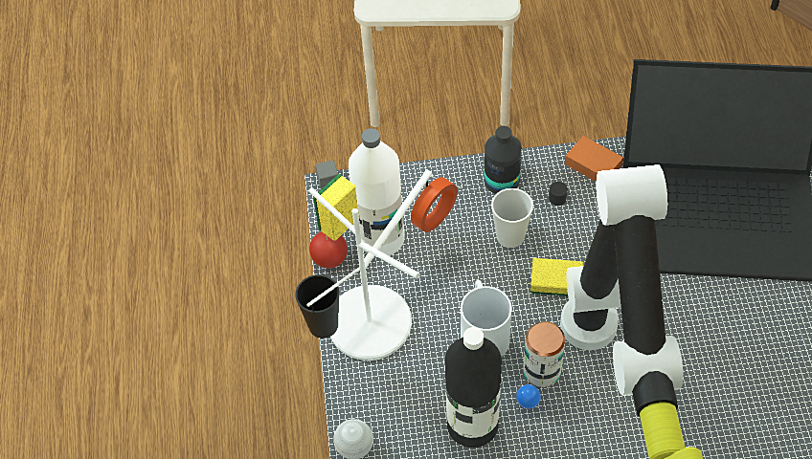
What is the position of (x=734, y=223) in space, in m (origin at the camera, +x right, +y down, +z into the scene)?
(0.611, -0.012, 2.313)

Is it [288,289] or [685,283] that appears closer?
[685,283]

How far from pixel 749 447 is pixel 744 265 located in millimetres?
353

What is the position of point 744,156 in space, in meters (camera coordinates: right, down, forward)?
(0.643, -0.139, 2.363)

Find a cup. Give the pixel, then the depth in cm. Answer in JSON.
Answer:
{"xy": [511, 216], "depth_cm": 232.5}

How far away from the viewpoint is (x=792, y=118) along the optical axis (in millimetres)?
2317

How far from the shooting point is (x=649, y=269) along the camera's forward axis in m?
1.719

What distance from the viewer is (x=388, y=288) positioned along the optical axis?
226.7cm

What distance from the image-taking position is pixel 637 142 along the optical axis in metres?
2.372

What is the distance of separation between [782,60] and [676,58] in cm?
31.5

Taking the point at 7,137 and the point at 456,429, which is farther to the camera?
the point at 7,137

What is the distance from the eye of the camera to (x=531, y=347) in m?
2.064

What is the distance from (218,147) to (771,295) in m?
1.881

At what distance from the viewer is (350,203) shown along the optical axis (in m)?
2.042

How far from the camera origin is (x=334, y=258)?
7.436 ft

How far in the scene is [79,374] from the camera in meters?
3.241

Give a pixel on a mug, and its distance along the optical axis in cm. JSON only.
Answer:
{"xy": [487, 315], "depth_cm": 221.7}

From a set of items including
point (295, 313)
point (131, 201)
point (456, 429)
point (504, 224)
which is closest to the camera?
point (456, 429)

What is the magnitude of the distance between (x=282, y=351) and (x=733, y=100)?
143.8 cm
